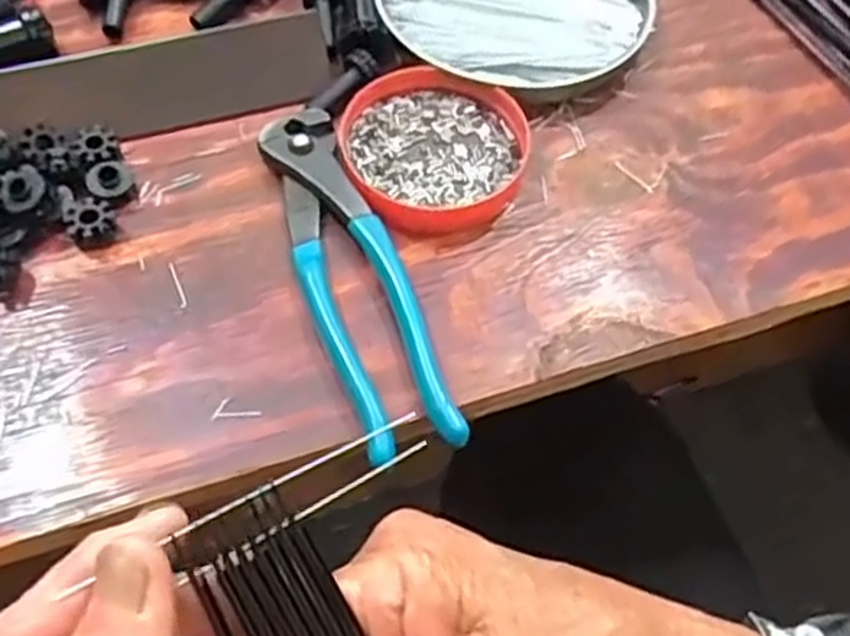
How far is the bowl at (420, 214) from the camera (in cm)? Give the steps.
Edge pixels: (337, 144), (531, 144)
Physical span across the view ≈ 8.4 cm
Span in pixels = 531 - 337 = 194 px
Focal length ≈ 900 px
Distance from the camera = focal length · physical span / span in pixels = 900 · 8.4 / 194 = 39.0 cm
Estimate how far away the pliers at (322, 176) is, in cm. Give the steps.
Edge pixels: (285, 117), (453, 444)
Physical span across the view ≈ 14.6 cm
Span in pixels = √((453 - 285)² + (444 - 117)²) = 368 px
Distance from the camera = focal length · physical span / span in pixels = 900 · 14.6 / 368 = 35.7 cm
